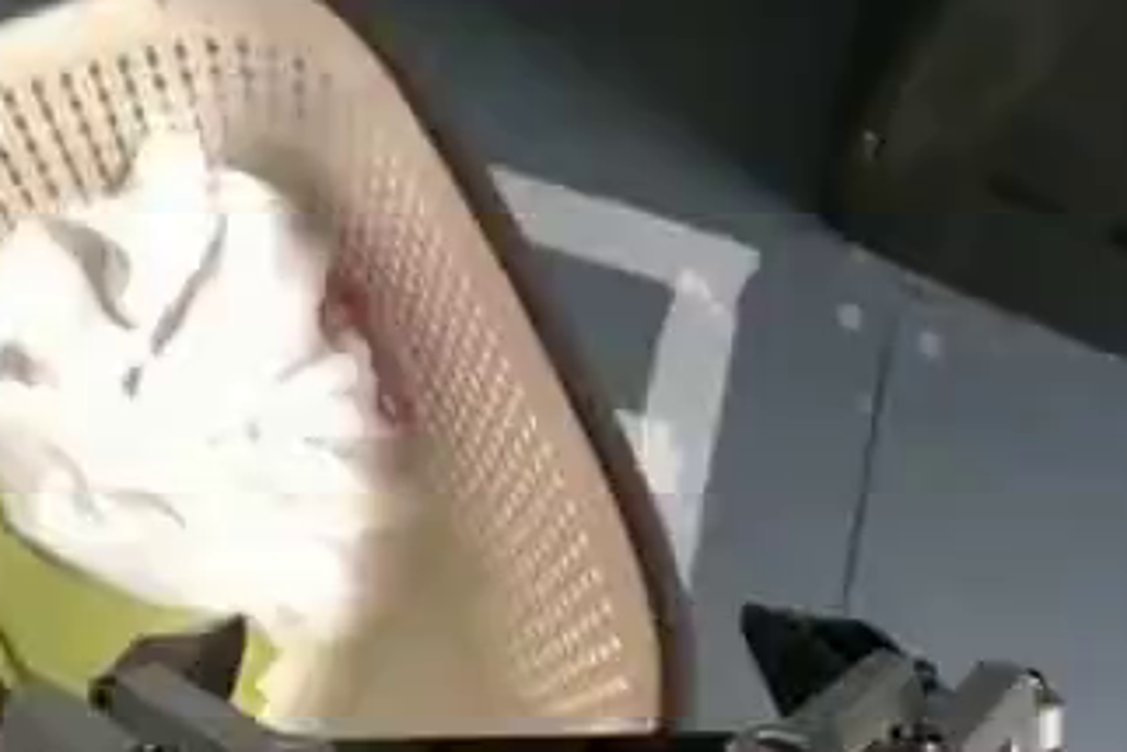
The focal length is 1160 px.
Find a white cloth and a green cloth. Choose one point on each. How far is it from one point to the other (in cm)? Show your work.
White cloth: pixel (159, 407), depth ≈ 49.9 cm
Green cloth: pixel (19, 620), depth ≈ 47.6 cm
Difference in the image plane ≈ 10.2 cm
Depth difference = 49.9 − 47.6 = 2.3 cm
Distance = √(difference in the image plane² + depth difference²) = √(10.2² + 2.3²) = 10.5 cm
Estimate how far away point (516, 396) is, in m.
0.445
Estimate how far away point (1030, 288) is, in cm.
62.1
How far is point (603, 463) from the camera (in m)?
0.387
